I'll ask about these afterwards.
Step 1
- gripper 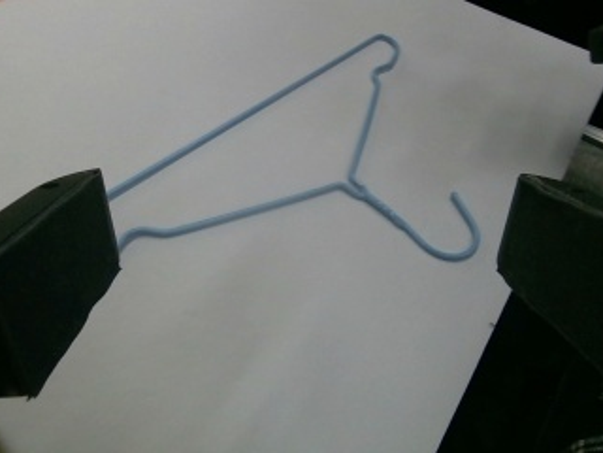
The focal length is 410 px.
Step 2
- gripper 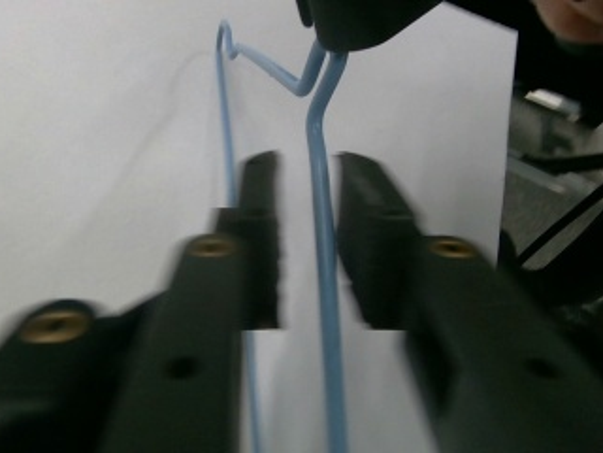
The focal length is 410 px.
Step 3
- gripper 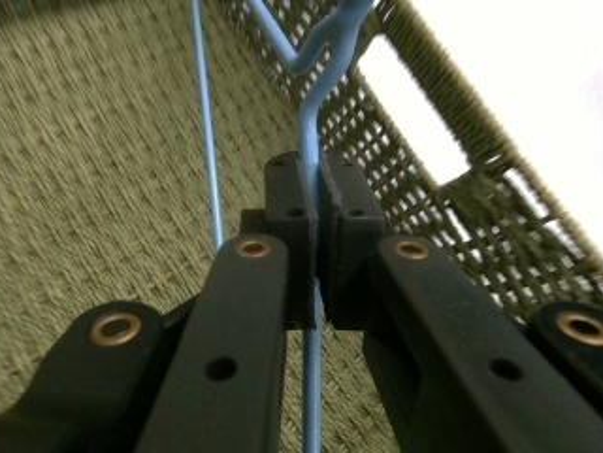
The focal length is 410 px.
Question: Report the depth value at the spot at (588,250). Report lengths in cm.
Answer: 17.2 cm

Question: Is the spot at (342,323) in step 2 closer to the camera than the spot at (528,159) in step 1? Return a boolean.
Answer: true

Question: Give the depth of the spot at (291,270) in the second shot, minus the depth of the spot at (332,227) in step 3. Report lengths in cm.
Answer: 13.2 cm

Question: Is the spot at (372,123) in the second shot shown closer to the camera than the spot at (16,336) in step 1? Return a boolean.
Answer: false

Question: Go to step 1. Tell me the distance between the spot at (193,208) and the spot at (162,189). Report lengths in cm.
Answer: 2.6 cm

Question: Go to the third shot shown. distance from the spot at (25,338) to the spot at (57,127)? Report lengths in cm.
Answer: 11.0 cm

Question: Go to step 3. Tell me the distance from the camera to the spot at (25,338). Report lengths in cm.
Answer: 17.9 cm

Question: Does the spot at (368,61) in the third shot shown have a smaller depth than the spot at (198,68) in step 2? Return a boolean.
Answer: false

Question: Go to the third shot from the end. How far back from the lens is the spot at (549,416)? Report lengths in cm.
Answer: 26.8 cm

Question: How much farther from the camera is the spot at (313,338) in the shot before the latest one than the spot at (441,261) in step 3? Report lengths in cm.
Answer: 12.9 cm

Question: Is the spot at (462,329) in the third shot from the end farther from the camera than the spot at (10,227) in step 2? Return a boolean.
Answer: true

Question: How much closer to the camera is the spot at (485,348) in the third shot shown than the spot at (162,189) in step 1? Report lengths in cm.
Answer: 21.6 cm

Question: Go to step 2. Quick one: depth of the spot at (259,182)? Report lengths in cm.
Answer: 10.5 cm

